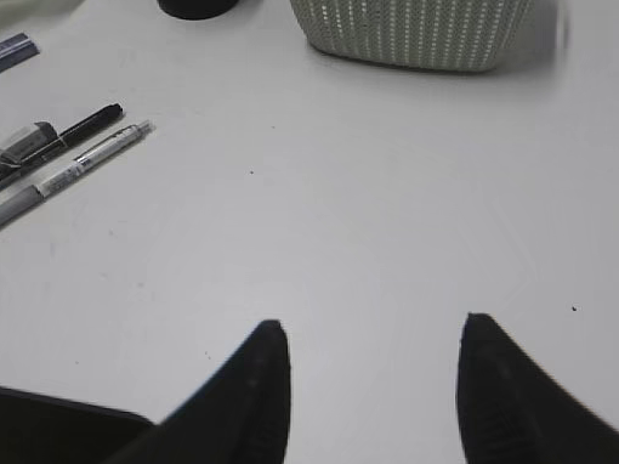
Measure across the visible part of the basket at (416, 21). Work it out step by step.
True size ≈ 17.7 cm
Opposite edges: (297, 21), (524, 21)
Apparent size = 524 - 297 = 227 px
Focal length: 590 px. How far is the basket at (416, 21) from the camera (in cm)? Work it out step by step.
Depth = focal length · true size / apparent size = 590 · 17.7 / 227 = 46.0 cm
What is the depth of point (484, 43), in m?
0.45
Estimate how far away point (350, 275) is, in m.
0.38
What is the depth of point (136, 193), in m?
0.42
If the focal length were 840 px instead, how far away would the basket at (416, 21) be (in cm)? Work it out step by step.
Depth = focal length · true size / apparent size = 840 · 17.7 / 227 = 65.5 cm
